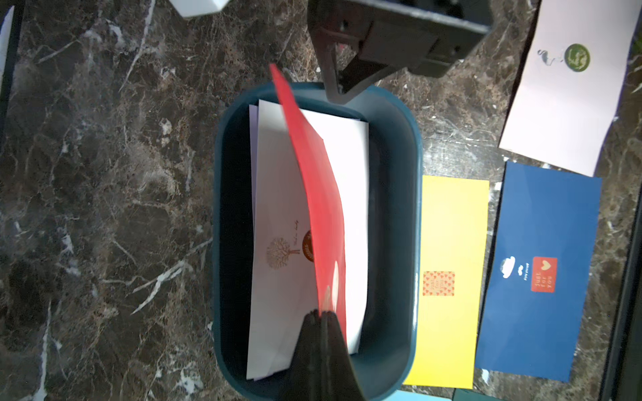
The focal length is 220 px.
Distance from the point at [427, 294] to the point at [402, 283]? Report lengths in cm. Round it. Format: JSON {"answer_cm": 9}
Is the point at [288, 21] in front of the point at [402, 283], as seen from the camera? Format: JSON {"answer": false}
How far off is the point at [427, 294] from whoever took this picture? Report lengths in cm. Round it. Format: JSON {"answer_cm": 25}
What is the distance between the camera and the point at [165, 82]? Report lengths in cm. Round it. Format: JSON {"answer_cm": 24}
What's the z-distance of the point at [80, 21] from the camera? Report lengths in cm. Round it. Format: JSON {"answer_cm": 24}
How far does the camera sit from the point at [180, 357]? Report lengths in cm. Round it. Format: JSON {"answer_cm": 25}
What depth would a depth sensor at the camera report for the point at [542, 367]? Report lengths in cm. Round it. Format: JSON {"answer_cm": 26}
